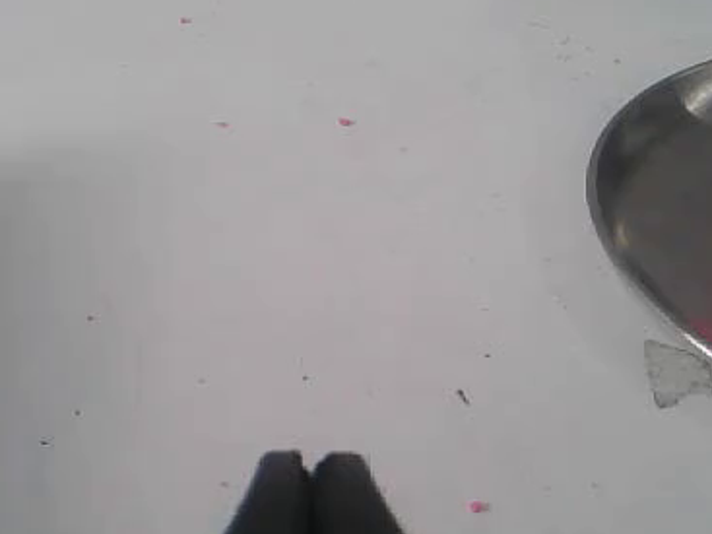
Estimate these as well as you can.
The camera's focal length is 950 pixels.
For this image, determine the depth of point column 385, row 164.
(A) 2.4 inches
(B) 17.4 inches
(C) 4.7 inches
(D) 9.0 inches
B
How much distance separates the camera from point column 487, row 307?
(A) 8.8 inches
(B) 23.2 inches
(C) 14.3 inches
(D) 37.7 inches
C
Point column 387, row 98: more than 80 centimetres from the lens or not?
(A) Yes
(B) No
B
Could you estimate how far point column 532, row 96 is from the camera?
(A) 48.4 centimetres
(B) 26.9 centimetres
A
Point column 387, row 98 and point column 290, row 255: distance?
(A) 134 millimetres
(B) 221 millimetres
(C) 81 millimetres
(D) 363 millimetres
A
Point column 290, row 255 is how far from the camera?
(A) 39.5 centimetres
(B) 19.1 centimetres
A
